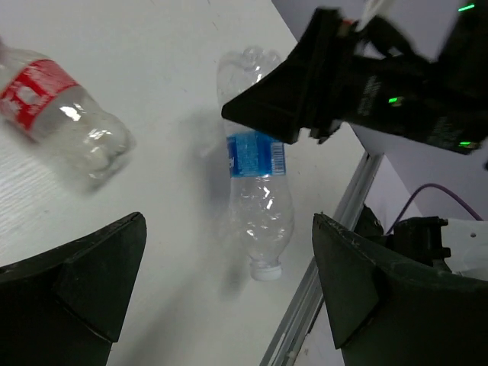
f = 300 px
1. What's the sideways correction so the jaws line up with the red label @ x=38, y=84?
0.153m left.
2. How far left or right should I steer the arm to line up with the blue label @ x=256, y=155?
0.021m right.
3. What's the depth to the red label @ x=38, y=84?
Approximately 0.234m.
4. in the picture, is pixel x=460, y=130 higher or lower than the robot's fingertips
Higher.
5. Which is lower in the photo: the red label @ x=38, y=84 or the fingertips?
The fingertips.
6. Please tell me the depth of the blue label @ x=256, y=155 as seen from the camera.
Approximately 0.277m.
